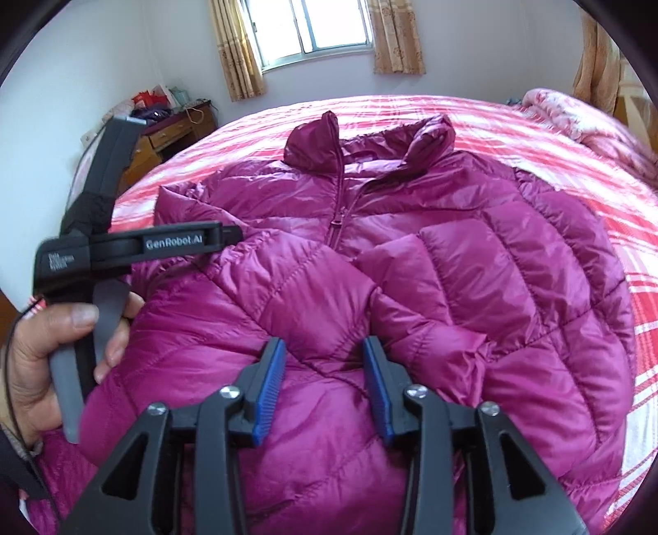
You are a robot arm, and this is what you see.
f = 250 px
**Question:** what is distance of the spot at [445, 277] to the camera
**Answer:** Somewhere near 11.1 centimeters.

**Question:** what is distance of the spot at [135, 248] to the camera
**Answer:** Somewhere near 10.2 centimeters.

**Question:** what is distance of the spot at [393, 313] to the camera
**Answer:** Somewhere near 11.1 centimeters.

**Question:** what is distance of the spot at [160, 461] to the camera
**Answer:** Somewhere near 4.3 centimeters.

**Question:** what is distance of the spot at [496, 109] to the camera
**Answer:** Somewhere near 56.4 centimeters.

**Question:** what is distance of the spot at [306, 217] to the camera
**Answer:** Somewhere near 19.5 centimeters.

